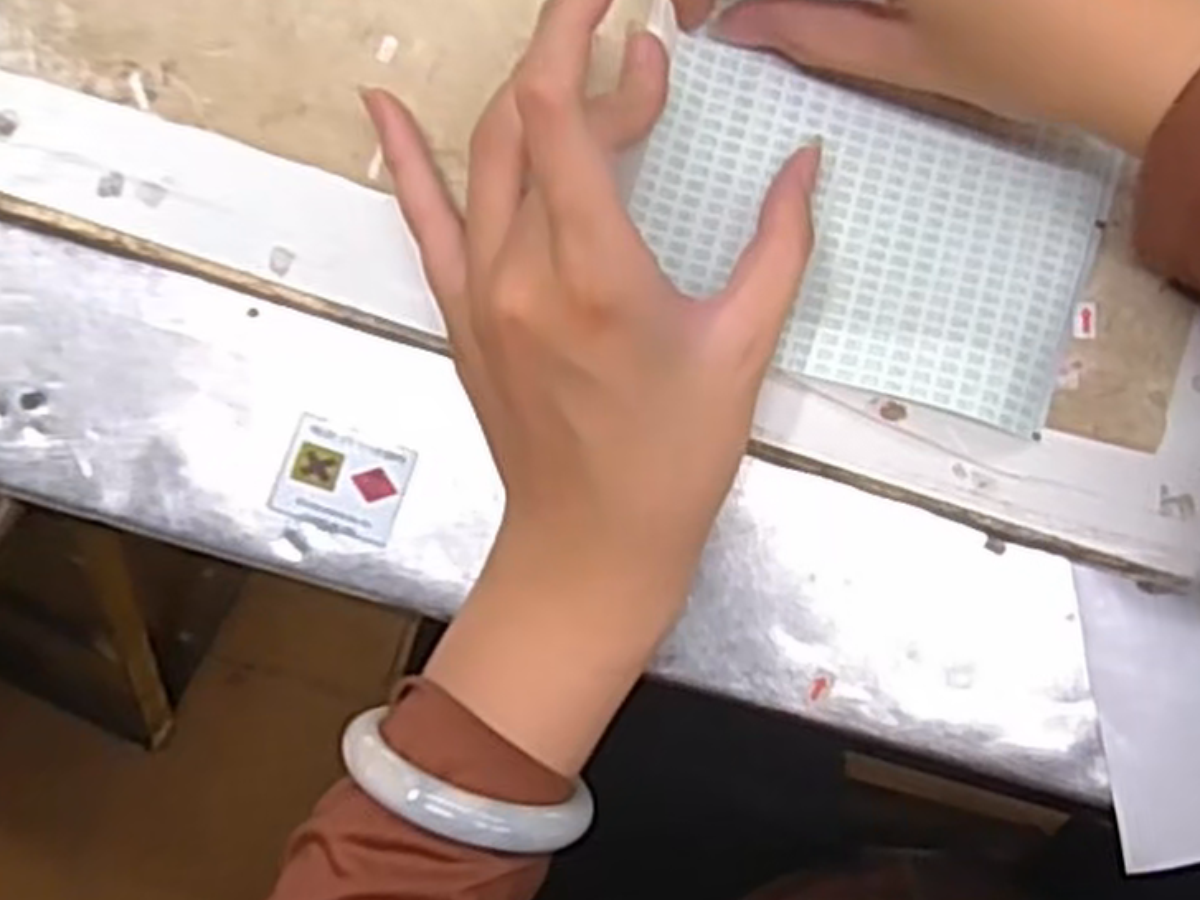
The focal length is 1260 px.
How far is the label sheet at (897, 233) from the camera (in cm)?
37.4
